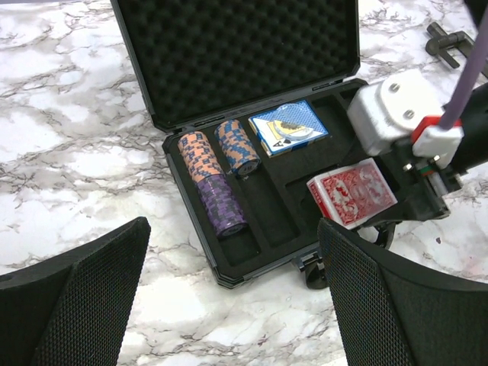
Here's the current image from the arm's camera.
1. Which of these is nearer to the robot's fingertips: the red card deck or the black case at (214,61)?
the red card deck
